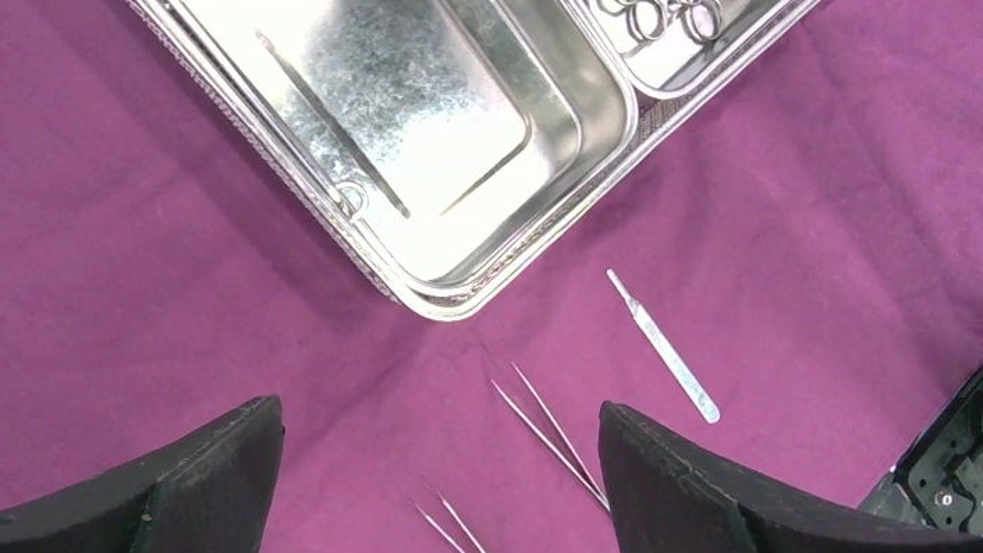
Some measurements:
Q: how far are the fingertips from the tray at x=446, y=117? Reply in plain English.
Close to 0.230m.
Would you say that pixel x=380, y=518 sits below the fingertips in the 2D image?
Yes.
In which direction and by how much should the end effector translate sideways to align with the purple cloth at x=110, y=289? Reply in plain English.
I'd say 0.163m left.
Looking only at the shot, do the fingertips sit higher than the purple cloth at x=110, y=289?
No.
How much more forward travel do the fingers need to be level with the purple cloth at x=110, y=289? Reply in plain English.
0.124m more.
